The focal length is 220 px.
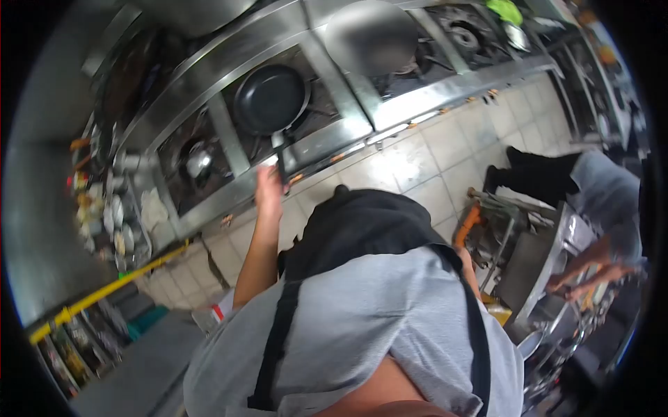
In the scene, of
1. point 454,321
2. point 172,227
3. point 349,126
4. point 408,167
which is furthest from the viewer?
point 408,167

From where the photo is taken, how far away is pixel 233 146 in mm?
575

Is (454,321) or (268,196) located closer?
(454,321)

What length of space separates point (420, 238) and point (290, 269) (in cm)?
16.7

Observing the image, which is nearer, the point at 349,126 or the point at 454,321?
the point at 454,321

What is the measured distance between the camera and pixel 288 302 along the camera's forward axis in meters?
0.202

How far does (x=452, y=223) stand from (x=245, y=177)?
4.180 ft

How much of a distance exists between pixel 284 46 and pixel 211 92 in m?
0.272

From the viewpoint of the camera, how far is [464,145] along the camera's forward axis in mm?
1176

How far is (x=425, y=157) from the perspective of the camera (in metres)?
1.228

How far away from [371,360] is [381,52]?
0.705 metres

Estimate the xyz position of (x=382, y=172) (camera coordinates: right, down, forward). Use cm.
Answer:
(32.2, -21.5, 126.6)

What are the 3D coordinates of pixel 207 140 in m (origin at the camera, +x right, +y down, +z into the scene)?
(-0.429, -0.234, 0.637)

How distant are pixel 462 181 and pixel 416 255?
1.250 meters

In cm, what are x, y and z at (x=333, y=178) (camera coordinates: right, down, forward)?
(2.4, -17.6, 128.6)

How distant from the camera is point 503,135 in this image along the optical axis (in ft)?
3.665

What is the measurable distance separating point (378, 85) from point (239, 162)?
0.465 meters

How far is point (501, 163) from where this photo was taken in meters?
1.160

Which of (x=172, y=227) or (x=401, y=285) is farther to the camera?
(x=172, y=227)

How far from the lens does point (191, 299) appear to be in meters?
1.550

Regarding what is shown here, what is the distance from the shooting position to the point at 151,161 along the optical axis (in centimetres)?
60.8

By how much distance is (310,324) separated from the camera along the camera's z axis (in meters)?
0.177

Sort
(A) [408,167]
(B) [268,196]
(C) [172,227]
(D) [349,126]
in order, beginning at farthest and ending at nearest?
(A) [408,167] → (C) [172,227] → (D) [349,126] → (B) [268,196]
